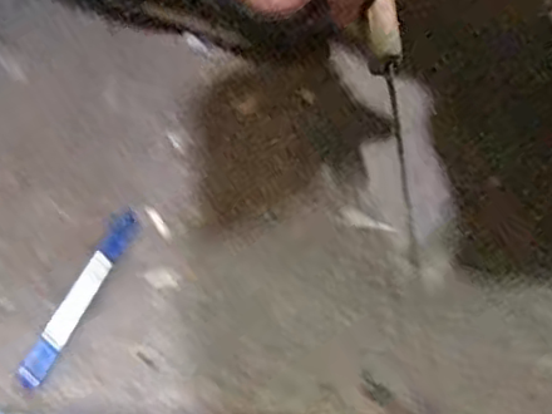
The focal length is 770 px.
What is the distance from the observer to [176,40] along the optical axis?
626 mm

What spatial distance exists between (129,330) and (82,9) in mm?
290

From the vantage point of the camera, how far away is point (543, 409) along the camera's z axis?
43.8 centimetres

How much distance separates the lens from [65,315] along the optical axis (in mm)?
451

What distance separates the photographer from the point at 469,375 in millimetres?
449

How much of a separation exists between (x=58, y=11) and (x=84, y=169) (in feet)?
0.477

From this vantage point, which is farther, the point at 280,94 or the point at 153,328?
the point at 280,94

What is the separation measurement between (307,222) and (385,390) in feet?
0.425

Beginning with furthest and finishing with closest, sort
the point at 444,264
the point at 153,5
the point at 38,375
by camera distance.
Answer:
the point at 153,5
the point at 444,264
the point at 38,375

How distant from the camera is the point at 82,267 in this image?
47.4 cm

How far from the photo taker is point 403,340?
0.462 meters

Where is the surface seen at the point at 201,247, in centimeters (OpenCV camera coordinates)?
(-4.8, 2.6, 49.8)

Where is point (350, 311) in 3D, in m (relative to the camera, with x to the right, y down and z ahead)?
(0.045, 0.064, 0.473)

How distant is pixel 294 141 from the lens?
0.573 metres

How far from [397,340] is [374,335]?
0.014 m

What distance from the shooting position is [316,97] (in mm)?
600

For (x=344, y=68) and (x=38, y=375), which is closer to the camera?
(x=38, y=375)

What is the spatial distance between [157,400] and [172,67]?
28.6cm

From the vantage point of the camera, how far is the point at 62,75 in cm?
60.7

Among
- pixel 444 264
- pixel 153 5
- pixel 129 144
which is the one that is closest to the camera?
pixel 444 264

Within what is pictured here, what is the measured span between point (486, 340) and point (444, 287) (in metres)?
0.042

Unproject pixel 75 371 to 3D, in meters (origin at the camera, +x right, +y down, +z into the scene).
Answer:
(-0.113, 0.093, 0.433)

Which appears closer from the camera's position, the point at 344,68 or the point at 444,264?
the point at 444,264
